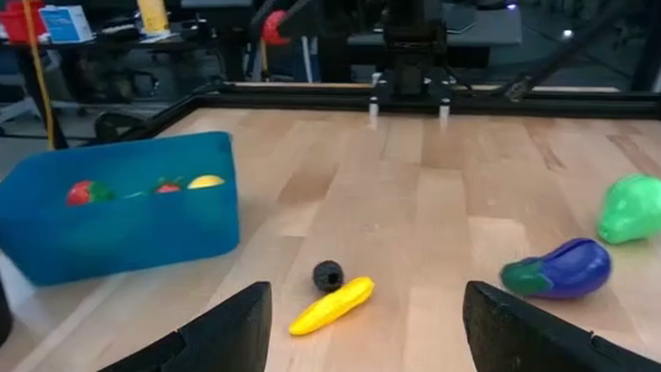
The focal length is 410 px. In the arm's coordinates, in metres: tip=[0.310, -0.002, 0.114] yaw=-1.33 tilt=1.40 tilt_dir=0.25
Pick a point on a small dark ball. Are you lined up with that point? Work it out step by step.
Small dark ball: pixel (327, 272)
Going straight down, the gripper lands: below the image
Error right in the image ≈ -0.009 m
Error up in the image ≈ 0.146 m
Image right, in the arm's axes = (cos(yaw), sin(yaw)) = (cos(-1.33), sin(-1.33)) = (0.238, -0.971)
Image up, in the arm's axes = (-sin(yaw), cos(yaw)) = (0.971, 0.238)
Move = error right * image right + error up * image up = -0.009 * (0.238, -0.971) + 0.146 * (0.971, 0.238) = (0.140, 0.043) m
New position = tip + move = (0.310, -0.002) + (0.140, 0.043) = (0.450, 0.041) m
Length of the move = sqrt(0.140^2 + 0.043^2) = 0.146 m
Lined up (within 0.02 m)? 0.146 >= 0.02, so no
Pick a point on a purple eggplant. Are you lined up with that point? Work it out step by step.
Purple eggplant: pixel (566, 273)
Going straight down, the gripper lands: below the image
Error right in the image ≈ 0.145 m
Error up in the image ≈ 0.130 m
Image right, in the arm's axes = (cos(yaw), sin(yaw)) = (cos(-1.33), sin(-1.33)) = (0.238, -0.971)
Image up, in the arm's axes = (-sin(yaw), cos(yaw)) = (0.971, 0.238)
Move = error right * image right + error up * image up = 0.145 * (0.238, -0.971) + 0.130 * (0.971, 0.238) = (0.161, -0.110) m
New position = tip + move = (0.310, -0.002) + (0.161, -0.110) = (0.471, -0.112) m
Length of the move = sqrt(0.161^2 + (-0.110)^2) = 0.195 m
Lined up (within 0.02 m)? 0.195 >= 0.02, so no
